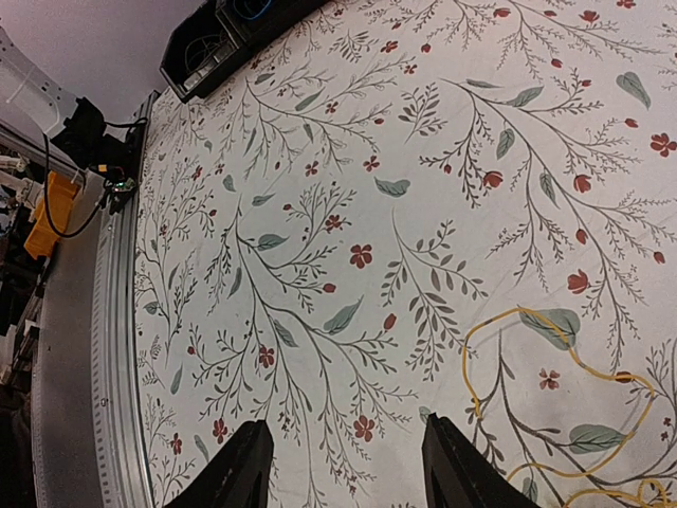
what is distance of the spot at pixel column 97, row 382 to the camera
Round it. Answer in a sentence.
I'd estimate 37 centimeters.
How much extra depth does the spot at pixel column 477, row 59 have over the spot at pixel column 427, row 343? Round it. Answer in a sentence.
I'd say 5 centimeters.
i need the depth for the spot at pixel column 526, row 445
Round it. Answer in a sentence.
The camera is 14 centimeters from the spot at pixel column 526, row 445.
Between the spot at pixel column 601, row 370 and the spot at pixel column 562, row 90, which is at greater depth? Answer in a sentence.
The spot at pixel column 562, row 90 is further.
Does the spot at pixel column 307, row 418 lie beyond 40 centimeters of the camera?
no
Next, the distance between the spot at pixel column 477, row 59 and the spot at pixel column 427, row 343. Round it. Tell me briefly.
Estimated: 20 centimeters.
